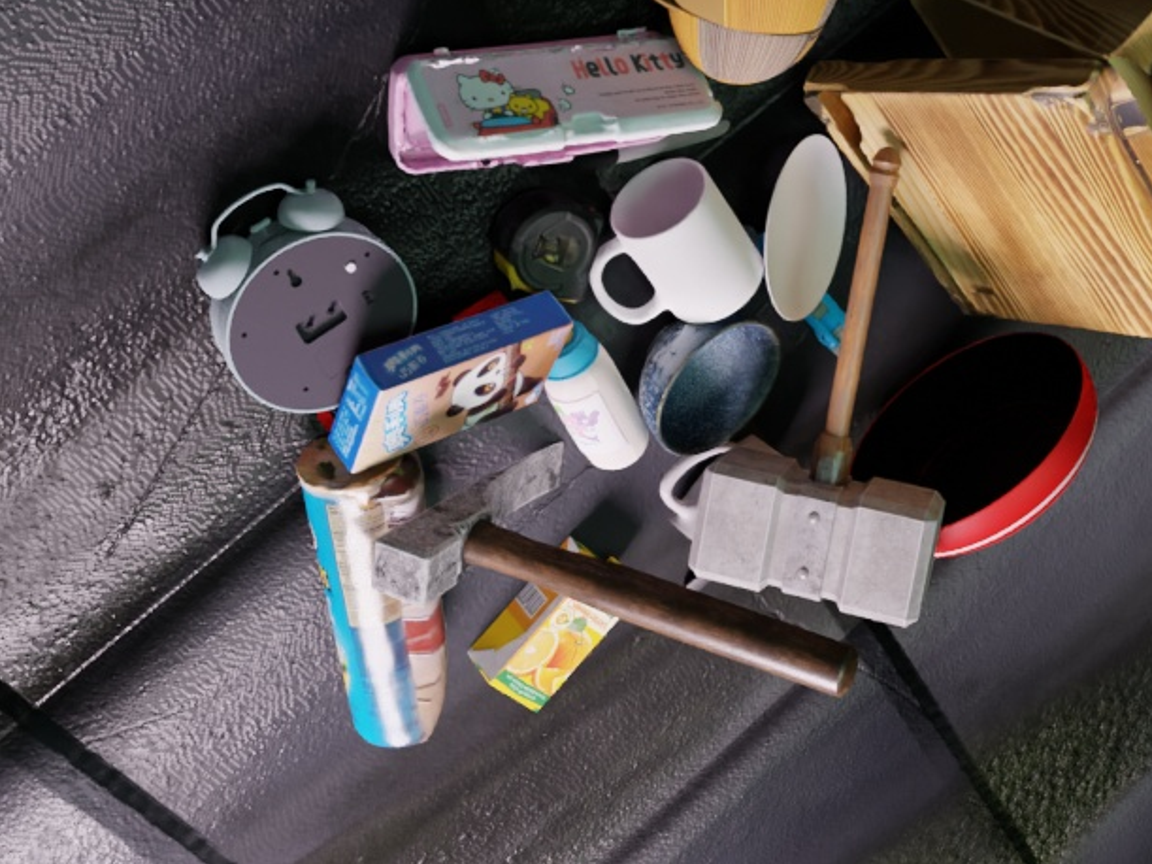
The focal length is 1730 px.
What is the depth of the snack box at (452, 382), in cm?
111.5
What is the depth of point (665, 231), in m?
1.153
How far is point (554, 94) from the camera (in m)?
1.036
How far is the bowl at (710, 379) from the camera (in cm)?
124.4
